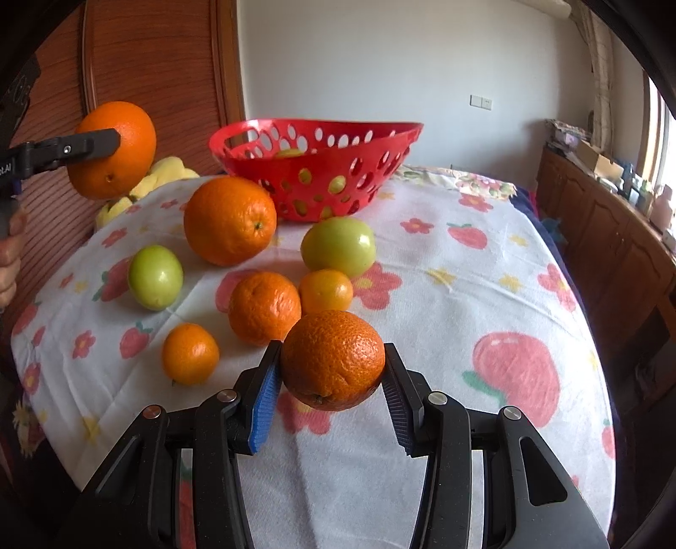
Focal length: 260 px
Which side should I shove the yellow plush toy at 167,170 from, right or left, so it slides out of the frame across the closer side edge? right
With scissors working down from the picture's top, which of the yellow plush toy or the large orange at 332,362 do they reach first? the yellow plush toy
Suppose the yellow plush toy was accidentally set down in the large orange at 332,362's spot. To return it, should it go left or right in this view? left
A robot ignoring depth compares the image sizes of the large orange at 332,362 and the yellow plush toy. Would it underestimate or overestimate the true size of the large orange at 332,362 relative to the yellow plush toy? overestimate
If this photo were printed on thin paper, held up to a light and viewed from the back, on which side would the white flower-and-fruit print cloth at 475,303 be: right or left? left
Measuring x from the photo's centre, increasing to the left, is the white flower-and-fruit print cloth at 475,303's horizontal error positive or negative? negative
